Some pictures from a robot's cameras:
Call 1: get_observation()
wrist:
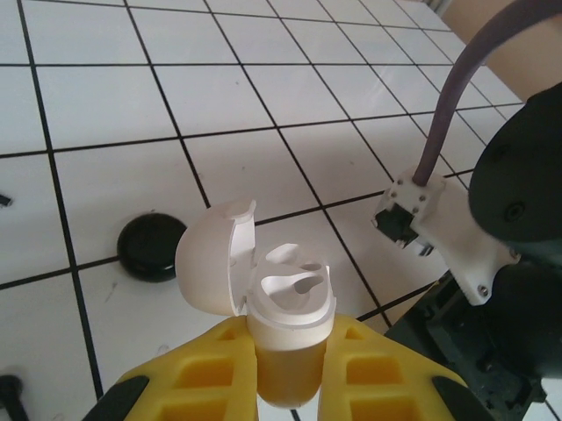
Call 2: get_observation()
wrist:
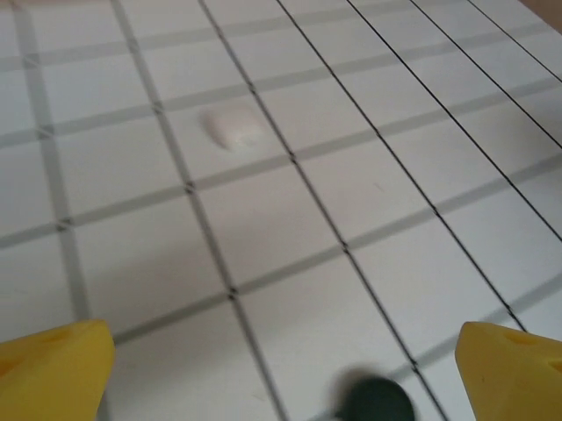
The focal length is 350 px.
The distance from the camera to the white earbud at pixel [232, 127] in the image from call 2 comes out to 33.1 cm.
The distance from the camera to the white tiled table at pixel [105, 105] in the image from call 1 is 30.0 cm.
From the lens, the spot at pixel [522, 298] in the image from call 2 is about 28.6 cm away.
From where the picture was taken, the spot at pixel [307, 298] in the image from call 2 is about 26.3 cm away.
